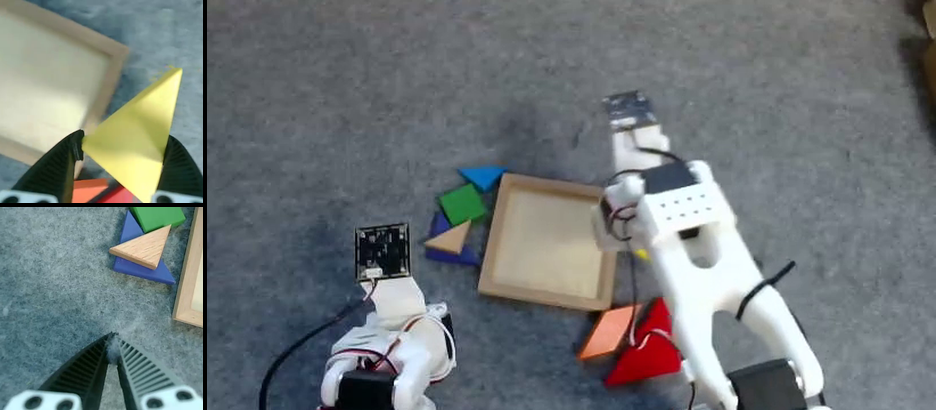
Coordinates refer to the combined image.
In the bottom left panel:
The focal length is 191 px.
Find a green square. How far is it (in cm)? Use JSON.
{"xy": [157, 216], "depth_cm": 14.5}
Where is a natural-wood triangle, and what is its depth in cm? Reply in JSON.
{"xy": [143, 247], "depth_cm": 13.2}
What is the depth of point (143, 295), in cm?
14.5
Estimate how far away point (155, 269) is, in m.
0.139
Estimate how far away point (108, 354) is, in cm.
11.4
